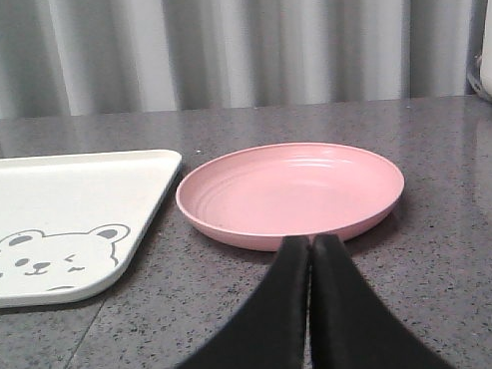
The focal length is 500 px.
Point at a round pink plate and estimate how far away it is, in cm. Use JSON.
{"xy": [250, 197], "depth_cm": 45.0}
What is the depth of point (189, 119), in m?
0.743
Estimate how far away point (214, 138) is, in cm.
64.6
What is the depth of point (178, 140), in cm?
64.8
